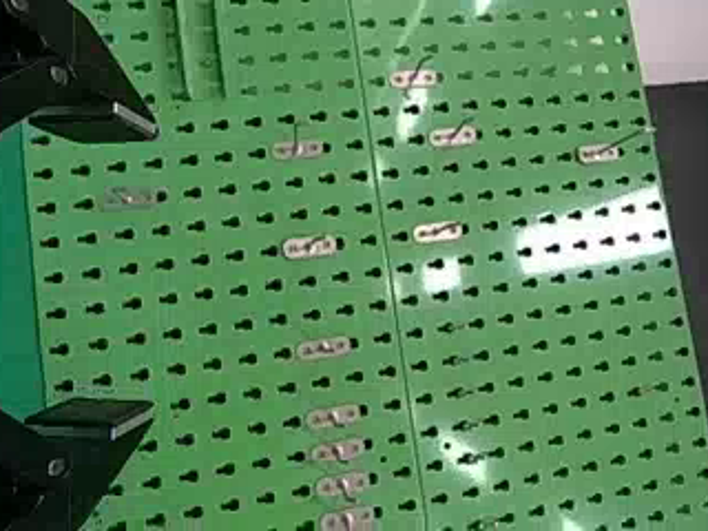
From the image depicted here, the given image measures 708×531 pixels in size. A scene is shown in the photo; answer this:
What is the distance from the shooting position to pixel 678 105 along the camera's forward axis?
61.72 inches

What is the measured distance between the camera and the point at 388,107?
75.8cm

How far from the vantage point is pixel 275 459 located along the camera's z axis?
688 millimetres

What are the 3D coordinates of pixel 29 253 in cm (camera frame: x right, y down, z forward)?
(-44.8, -1.7, 66.5)

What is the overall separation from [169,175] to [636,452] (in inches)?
33.53

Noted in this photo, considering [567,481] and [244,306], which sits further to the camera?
[567,481]

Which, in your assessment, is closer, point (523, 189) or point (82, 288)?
point (82, 288)

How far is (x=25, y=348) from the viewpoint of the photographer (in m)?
0.64

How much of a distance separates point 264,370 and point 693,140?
5.344 ft

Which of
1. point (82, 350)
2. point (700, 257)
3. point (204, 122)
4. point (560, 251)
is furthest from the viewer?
point (700, 257)

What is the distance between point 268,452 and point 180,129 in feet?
1.61

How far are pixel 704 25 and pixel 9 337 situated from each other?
1639 millimetres

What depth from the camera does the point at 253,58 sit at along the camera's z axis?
737mm

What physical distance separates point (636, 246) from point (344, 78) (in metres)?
0.56

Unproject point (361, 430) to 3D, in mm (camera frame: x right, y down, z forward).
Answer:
(12, 246, 709)

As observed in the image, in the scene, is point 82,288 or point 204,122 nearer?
point 82,288

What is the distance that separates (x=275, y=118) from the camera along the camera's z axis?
2.403ft

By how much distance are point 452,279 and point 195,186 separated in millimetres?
411

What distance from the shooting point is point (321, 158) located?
0.74 metres

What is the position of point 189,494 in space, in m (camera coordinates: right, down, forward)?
(-0.231, 0.322, 0.670)

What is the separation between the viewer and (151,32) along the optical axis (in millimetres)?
718

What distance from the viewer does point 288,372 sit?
695mm

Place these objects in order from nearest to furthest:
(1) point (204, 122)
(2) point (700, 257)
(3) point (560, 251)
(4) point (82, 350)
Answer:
(4) point (82, 350) → (1) point (204, 122) → (3) point (560, 251) → (2) point (700, 257)
